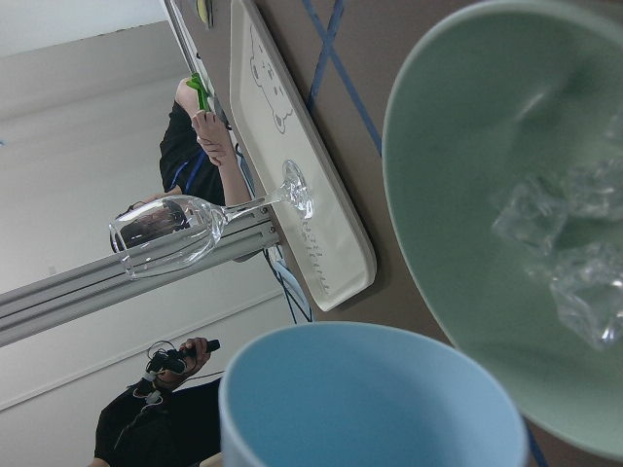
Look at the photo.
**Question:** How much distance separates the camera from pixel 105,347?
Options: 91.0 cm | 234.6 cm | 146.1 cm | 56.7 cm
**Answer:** 234.6 cm

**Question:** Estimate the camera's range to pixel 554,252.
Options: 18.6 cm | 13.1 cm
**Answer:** 18.6 cm

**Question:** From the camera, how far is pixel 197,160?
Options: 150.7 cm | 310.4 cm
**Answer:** 150.7 cm

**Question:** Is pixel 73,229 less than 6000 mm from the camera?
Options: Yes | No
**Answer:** Yes

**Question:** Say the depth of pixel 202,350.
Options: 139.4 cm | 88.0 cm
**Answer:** 139.4 cm

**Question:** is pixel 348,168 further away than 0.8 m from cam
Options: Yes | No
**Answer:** No

